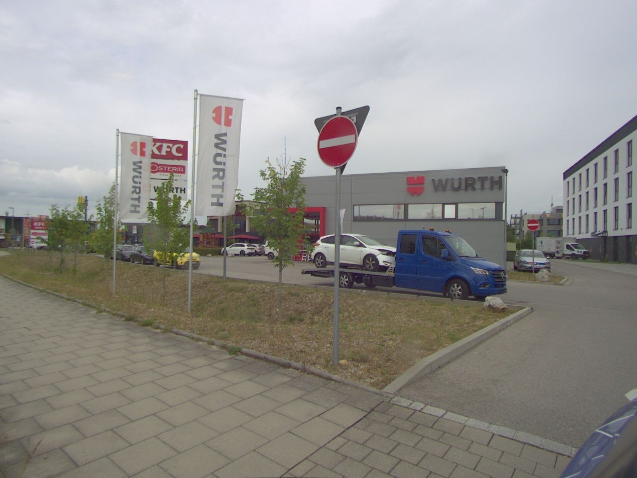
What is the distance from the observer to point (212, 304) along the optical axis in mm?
16250

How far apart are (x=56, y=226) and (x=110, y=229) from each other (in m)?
14.9

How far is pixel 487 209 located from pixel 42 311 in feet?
84.6

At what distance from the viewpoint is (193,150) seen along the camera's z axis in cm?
1278

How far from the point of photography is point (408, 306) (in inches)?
436

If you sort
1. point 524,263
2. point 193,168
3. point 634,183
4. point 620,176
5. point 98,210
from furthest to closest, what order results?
point 620,176 > point 634,183 > point 524,263 > point 98,210 > point 193,168

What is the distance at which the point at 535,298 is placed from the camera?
13804mm

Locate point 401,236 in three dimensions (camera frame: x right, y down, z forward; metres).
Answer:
(2.91, -0.09, 14.25)

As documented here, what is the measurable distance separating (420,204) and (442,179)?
2.17m

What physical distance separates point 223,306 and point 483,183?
1944 centimetres

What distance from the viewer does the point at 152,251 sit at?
51.7 ft

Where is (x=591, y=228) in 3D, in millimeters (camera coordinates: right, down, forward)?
(38899, -1482, 59566)

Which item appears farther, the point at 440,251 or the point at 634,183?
the point at 634,183

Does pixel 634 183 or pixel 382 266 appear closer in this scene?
pixel 382 266

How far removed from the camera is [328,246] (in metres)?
16.7

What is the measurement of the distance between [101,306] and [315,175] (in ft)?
80.4

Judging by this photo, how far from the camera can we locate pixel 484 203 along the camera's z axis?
2695 cm

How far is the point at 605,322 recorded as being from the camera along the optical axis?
8.99 metres

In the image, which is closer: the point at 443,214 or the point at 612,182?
the point at 443,214

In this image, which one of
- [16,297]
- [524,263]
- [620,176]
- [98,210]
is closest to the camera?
[16,297]

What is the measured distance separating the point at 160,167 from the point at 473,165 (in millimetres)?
56672

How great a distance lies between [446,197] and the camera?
27782 millimetres

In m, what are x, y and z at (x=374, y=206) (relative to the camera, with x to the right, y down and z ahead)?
(4.08, -2.32, 29.51)
